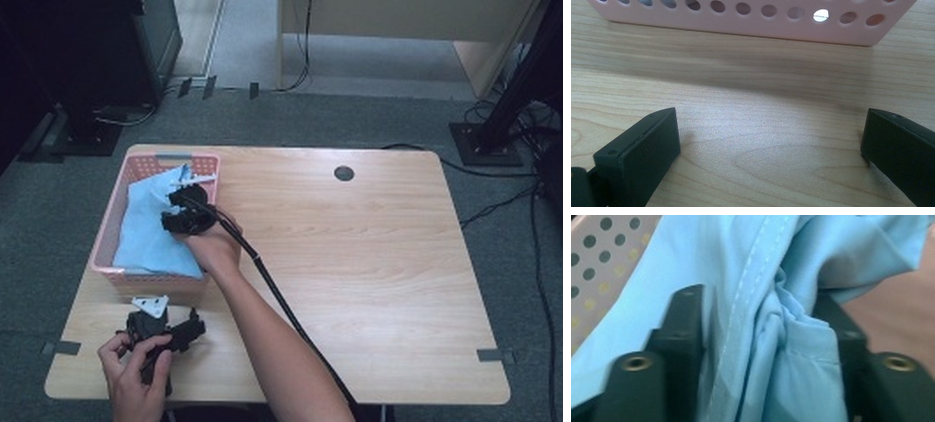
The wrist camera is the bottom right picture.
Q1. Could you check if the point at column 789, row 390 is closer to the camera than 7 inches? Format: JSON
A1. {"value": true}

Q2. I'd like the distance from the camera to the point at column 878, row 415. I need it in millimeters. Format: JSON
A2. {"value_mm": 66}

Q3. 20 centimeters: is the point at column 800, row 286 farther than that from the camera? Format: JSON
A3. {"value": false}

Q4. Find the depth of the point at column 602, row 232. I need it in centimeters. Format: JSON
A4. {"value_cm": 18.3}

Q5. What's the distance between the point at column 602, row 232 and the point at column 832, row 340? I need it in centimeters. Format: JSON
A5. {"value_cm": 16.2}

